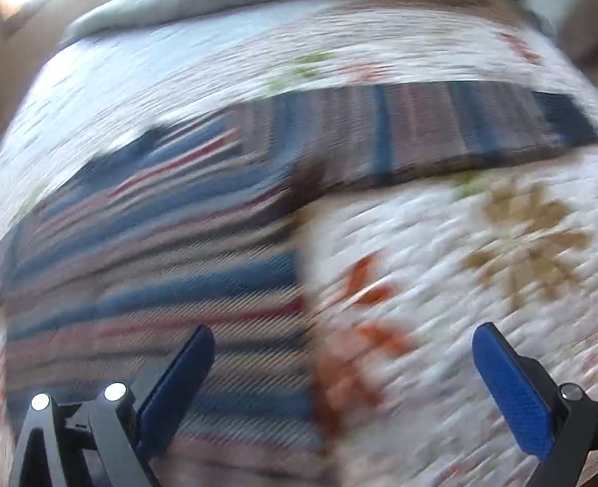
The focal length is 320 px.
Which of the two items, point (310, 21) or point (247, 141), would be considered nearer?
point (247, 141)

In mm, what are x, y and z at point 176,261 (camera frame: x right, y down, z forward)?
(-122, 18, 296)

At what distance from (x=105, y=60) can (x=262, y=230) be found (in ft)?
3.130

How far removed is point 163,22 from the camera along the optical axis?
744mm

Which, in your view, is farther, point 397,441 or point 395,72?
point 395,72

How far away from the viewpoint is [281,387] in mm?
228

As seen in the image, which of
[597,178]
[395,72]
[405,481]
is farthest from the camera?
[395,72]

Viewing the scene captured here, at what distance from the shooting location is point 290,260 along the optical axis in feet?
0.861

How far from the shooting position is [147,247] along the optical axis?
1.034ft

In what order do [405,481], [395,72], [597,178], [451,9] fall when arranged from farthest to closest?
1. [451,9]
2. [395,72]
3. [597,178]
4. [405,481]

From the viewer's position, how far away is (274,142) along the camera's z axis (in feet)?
1.100

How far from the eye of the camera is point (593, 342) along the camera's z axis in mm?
177

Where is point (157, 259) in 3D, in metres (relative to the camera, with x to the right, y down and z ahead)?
(-0.148, 0.017, 0.305)

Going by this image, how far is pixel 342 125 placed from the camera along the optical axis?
0.322 meters

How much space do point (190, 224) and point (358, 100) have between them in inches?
9.20

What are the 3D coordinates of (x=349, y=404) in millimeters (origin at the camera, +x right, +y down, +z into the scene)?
(36, 126, 220)

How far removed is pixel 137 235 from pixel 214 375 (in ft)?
0.605

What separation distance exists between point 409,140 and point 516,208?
12.8 cm

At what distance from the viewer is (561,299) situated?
0.200 meters

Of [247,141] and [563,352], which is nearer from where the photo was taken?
[563,352]

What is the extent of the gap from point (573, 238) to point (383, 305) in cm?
20.0

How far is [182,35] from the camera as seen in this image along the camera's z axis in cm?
65.5
